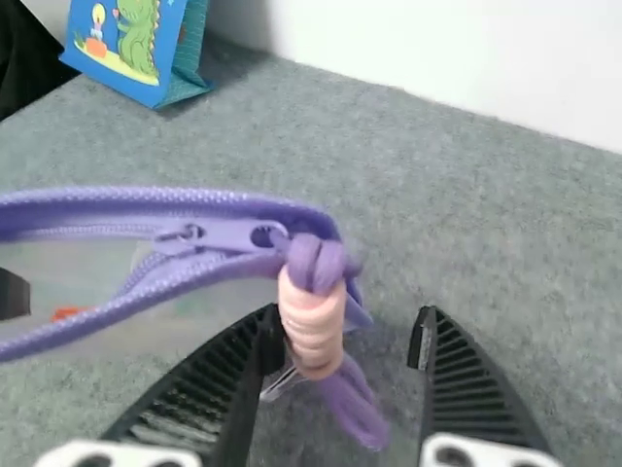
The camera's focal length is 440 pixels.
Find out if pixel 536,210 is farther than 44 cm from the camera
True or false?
False.

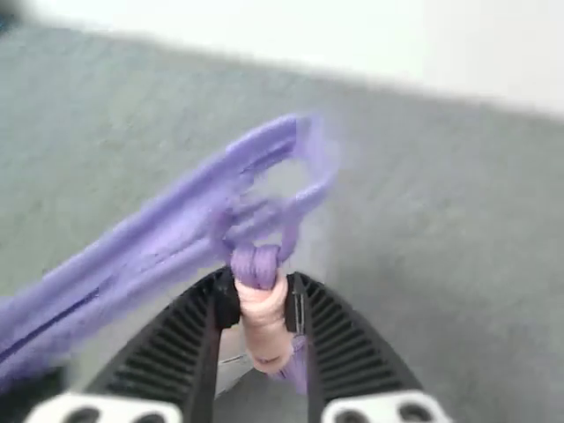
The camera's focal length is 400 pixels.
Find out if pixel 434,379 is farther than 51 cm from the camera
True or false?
False.

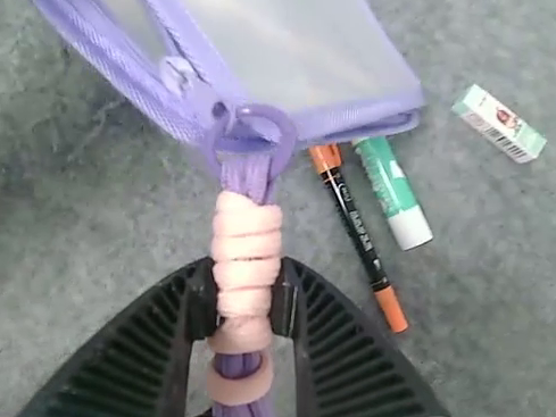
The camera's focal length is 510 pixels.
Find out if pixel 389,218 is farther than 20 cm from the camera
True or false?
True.

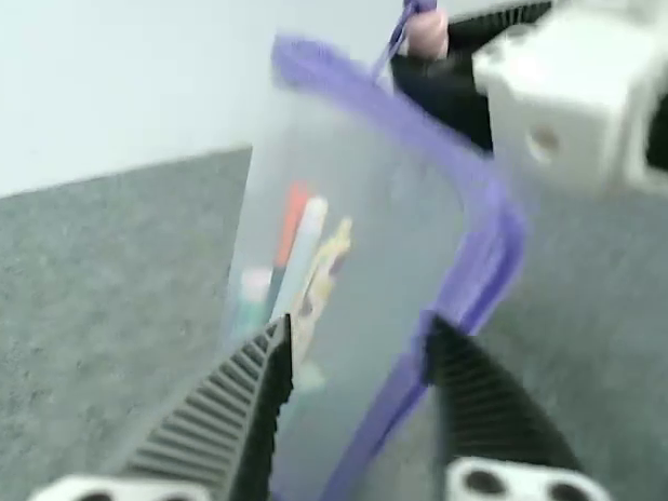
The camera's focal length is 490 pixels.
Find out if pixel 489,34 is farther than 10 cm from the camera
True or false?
True.

